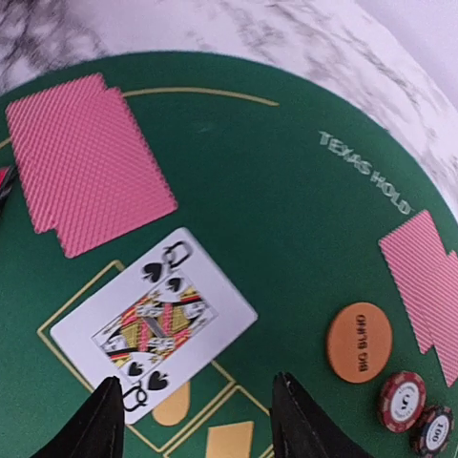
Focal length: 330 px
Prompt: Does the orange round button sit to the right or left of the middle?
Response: Right.

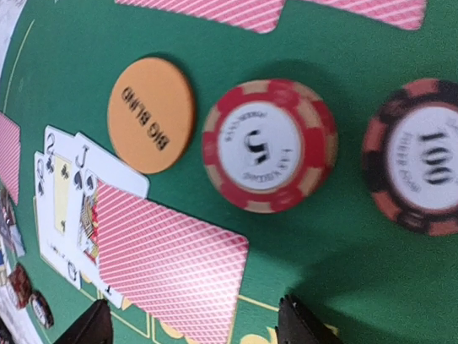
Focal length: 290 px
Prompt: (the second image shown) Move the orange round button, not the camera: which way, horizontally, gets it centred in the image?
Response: Right.

